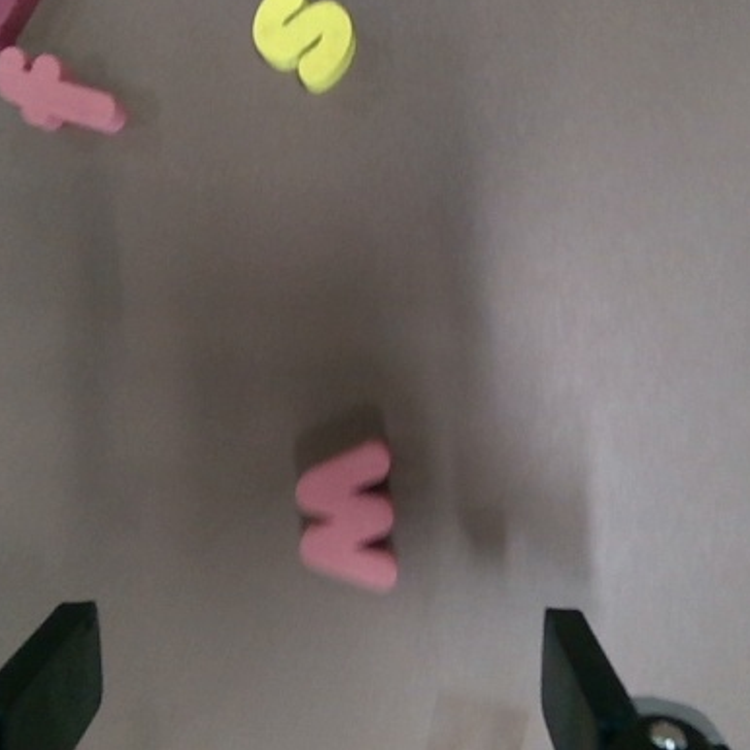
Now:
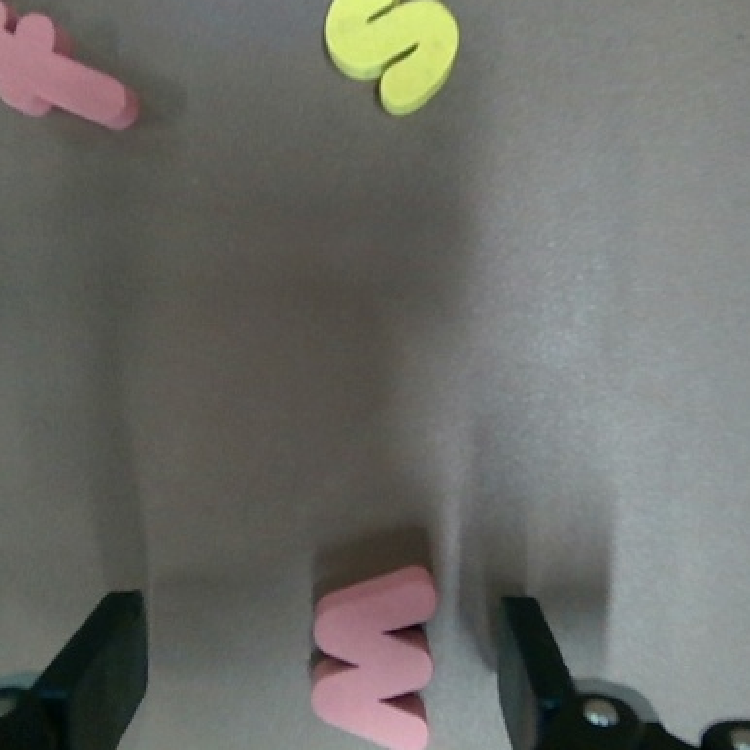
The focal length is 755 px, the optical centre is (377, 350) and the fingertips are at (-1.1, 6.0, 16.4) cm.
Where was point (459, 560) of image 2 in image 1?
[421, 443]
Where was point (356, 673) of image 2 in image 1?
[333, 529]
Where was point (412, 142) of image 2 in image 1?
[331, 112]
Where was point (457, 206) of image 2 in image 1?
[372, 156]
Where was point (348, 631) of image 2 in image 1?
[324, 495]
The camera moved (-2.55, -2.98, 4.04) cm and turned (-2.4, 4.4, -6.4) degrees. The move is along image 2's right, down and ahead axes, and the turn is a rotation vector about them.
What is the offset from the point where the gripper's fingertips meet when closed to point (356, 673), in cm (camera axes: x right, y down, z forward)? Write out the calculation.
In image 1: (333, 529)
Lens distortion: small
Without the rotation = (333, 529) rotated by (2.4, -4.4, 6.4) degrees = (257, 488)
Disparity in y = 488 - 673 = -185 px
Pixels from centre = 488 - 350 = 138 px
Depth = (focal length × move down - pixels from centre × move ahead) / disparity = (755 × (-2.98) - 138 × 4.04) / (-185) = (-2249.9 - 557.52) / (-185) = -2807.42 / (-185) = 15.2 cm
Right of the camera = (x - centre x) × depth / focal length = (356 - 377) × 15.2 / 755 = -0.4 cm
Down from the camera = (y - centre y) × depth / focal length = (673 - 350) × 15.2 / 755 = 6.5 cm
From the fingertips = (right, down, depth) - fingertips = (-0.4, 6.5, 15.2) - (-1.1, 6.0, 16.4) = (0.7, 0.5, -1.2) cm
Is that point where the fingertips would close? yes
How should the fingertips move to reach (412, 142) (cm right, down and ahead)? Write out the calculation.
In image 1: (331, 112)
Lens distortion: small
Without the rotation = (331, 112) rotated by (2.4, -4.4, 6.4) degrees = (301, 68)
Disparity in x = 301 - 412 = -111 px
Pixels from centre = 301 - 377 = -76 px
Depth = (focal length × move right - pixels from centre × move ahead) / disparity = (755 × (-2.55) - (-76) × 4.04) / (-111) = (-1925.25 - (-307.04)) / (-111) = -1618.21 / (-111) = 14.6 cm
Right of the camera = (x - centre x) × depth / focal length = (412 - 377) × 14.6 / 755 = 0.7 cm
Down from the camera = (y - centre y) × depth / focal length = (142 - 350) × 14.6 / 755 = -4.0 cm
From the fingertips = (right, down, depth) - fingertips = (0.7, -4.0, 14.6) - (-1.1, 6.0, 16.4) = (1.8, -10.0, -1.8) cm
Is that point where the fingertips would close? no
